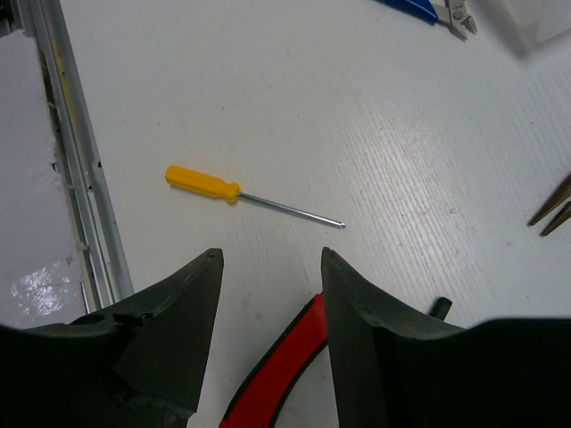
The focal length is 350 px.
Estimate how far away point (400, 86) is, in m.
0.295
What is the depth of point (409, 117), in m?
0.291
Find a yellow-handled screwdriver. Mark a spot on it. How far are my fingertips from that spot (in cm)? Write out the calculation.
Where the fingertips would meet: at (270, 258), depth ≈ 14.9 cm
Yellow-handled screwdriver: at (191, 180), depth ≈ 30.7 cm
Forward = object depth − fingertip depth = 30.7 − 14.9 = 15.8 cm
Right of the fingertips ≈ -7.7 cm
Down from the fingertips ≈ -5.1 cm
Distance = √(forward² + right² + down²) = √(15.8² + (-7.7)² + (-5.1)²) = 18.3 cm
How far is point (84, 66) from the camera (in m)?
0.362
